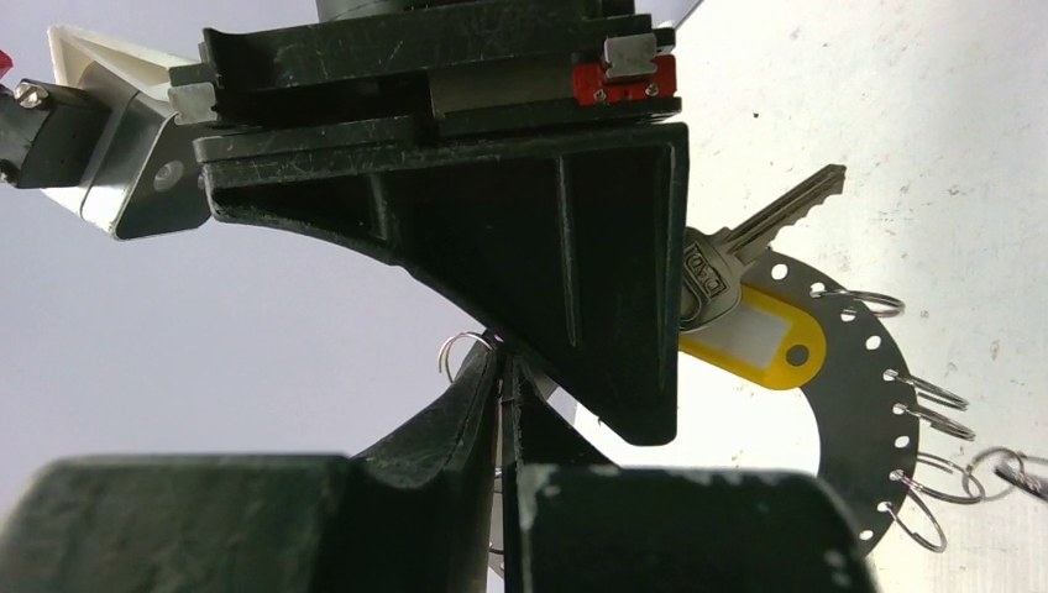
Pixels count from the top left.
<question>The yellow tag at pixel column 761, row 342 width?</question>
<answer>21 mm or so.</answer>
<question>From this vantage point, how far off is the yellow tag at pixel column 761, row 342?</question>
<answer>Roughly 133 mm from the viewpoint.</answer>
